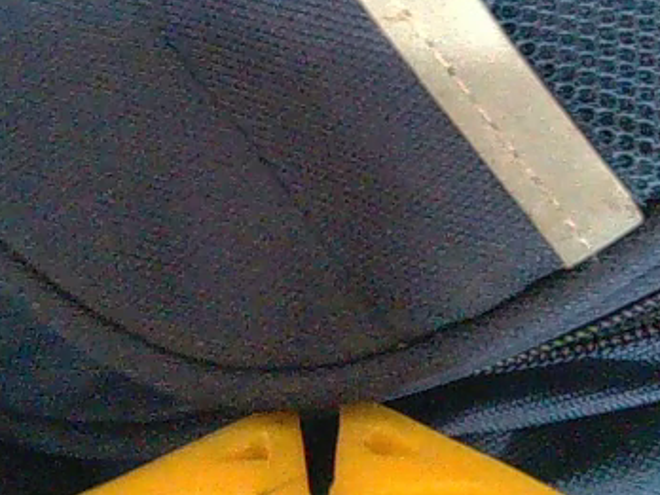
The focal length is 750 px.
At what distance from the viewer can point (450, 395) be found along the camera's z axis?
9.8 cm

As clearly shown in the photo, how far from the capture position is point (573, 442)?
10.3 cm

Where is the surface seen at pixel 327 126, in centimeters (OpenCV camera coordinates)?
(0.0, -1.4, 8.8)

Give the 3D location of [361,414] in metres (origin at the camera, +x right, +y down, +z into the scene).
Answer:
(0.004, 0.019, 0.090)

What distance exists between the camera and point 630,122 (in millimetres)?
84

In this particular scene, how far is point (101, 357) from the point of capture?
98mm

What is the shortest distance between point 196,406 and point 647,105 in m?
0.066

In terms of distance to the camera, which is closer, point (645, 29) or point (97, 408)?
point (645, 29)

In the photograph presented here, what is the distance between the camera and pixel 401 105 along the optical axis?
0.280 ft

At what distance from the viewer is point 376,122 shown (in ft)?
0.284

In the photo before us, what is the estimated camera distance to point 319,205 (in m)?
0.093

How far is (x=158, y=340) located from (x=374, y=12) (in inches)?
1.95

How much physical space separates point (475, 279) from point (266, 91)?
3.3 cm

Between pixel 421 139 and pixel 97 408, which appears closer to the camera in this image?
pixel 421 139

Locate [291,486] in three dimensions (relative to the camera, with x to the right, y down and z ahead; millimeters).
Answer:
(-4, 23, 74)

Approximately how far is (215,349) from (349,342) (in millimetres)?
17

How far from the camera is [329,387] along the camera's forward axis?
95 millimetres

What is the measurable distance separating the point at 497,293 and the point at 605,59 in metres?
0.029

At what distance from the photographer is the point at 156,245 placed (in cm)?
9.6

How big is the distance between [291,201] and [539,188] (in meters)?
0.030

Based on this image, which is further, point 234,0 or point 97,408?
point 97,408
